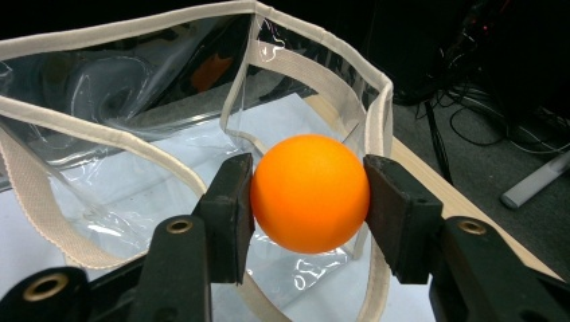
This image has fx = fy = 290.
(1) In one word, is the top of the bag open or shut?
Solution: Open
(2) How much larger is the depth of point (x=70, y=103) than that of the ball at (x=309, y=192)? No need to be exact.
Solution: 13 cm
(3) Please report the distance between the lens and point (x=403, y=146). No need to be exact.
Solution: 46 cm
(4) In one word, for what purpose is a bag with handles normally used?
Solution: Carrying
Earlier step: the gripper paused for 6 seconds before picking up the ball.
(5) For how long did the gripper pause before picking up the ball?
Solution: The gripper paused for 6 seconds.
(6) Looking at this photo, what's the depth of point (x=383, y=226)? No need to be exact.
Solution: 8 cm
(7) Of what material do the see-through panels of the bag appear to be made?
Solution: Clear plastic
